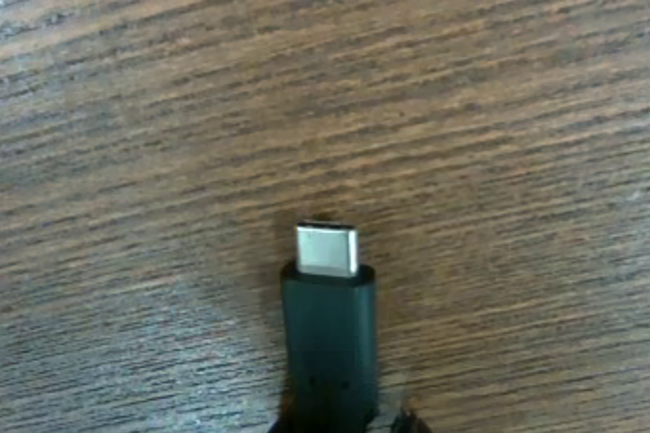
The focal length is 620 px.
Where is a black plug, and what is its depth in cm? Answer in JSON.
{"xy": [326, 279], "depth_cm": 8.2}
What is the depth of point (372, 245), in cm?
8.3
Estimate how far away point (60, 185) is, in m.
0.080
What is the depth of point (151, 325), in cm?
8.8
